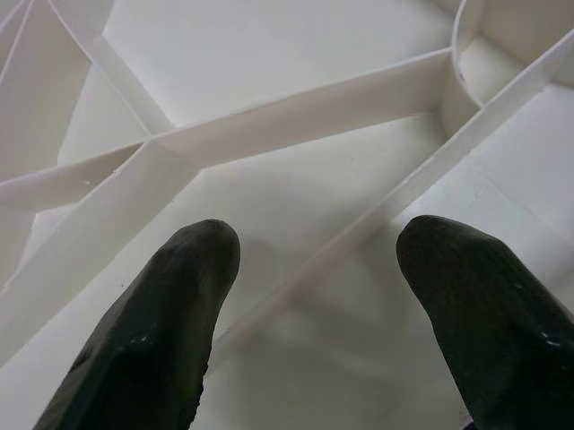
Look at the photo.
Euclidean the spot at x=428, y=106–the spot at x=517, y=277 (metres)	0.074
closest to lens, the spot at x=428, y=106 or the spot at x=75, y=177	spot at x=428, y=106
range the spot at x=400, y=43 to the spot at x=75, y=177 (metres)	0.141
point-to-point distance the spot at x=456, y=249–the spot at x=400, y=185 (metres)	0.042
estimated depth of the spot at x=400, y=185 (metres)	0.113
